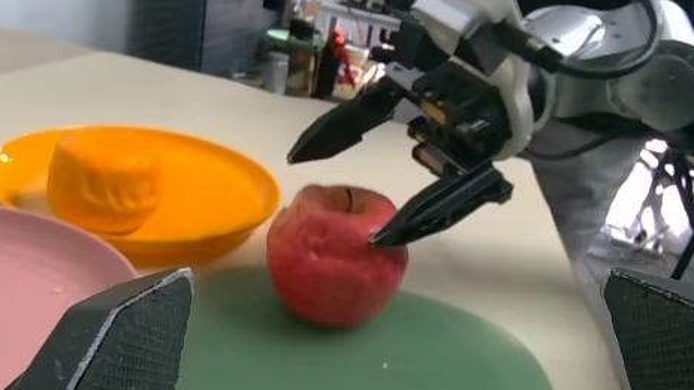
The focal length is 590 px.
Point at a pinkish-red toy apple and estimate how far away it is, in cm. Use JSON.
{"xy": [332, 277], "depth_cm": 30.4}
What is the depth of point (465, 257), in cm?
44.7
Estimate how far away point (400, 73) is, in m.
0.366
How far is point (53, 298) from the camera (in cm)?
29.7
